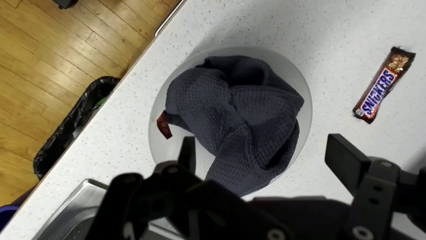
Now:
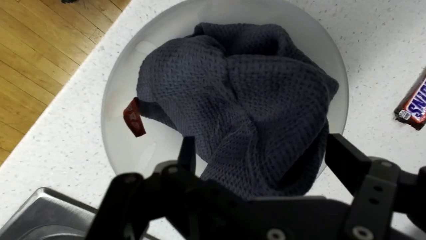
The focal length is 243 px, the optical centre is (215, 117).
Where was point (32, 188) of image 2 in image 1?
[79, 179]
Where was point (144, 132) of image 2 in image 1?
[171, 135]
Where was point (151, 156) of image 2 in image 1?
[173, 151]
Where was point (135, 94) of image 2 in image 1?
[164, 109]
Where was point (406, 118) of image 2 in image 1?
[361, 115]
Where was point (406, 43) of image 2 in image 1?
[359, 59]
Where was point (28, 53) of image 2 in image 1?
[26, 57]
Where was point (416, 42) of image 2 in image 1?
[366, 58]
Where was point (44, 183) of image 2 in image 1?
[88, 175]
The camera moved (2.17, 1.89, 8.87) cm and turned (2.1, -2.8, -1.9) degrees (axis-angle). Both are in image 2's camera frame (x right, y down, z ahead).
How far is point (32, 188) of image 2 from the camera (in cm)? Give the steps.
Match in image 1: (79, 179)
Lens distortion: small
Corrected for the turn = (79, 179) rotated by (-2.1, 2.8, 1.9) degrees = (91, 183)
Parallax in x = 91 - 32 = 59 px
Pixels from centre = 91 - 215 = -124 px
Depth = (focal length * move right - pixels from centre * move ahead) / parallax = (243 * 2.17 - (-124) * 8.87) / 59 = (527.31 - (-1099.88)) / 59 = 1627.19 / 59 = 27.6 cm
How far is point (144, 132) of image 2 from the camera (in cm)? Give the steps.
Match in image 1: (171, 135)
Lens distortion: small
Corrected for the turn = (171, 135) rotated by (-2.1, 2.8, 1.9) degrees = (182, 143)
Parallax in x = 182 - 144 = 38 px
Pixels from centre = 182 - 215 = -33 px
Depth = (focal length * move right - pixels from centre * move ahead) / parallax = (243 * 2.17 - (-33) * 8.87) / 38 = (527.31 - (-292.71)) / 38 = 820.02 / 38 = 21.6 cm
